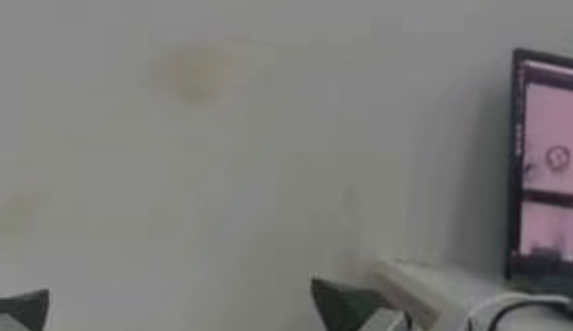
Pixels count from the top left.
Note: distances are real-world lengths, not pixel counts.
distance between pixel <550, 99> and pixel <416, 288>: 27cm
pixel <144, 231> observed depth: 69cm
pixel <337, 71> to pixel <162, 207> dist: 24cm
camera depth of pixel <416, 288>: 68cm
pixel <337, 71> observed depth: 74cm
